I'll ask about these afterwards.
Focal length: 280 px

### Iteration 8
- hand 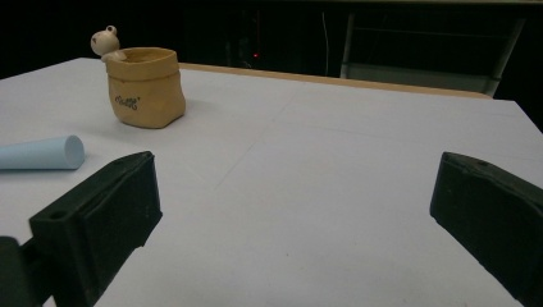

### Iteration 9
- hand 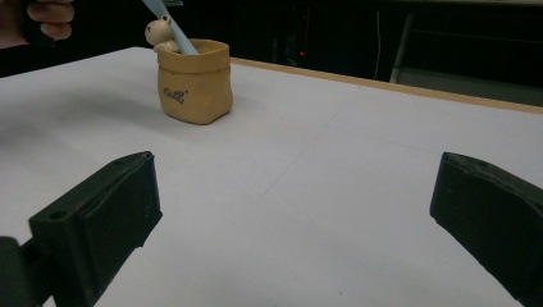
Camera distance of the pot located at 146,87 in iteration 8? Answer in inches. Its depth is about 11.6 in.
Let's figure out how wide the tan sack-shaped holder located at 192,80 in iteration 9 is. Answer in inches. 3.0 in, roughly.
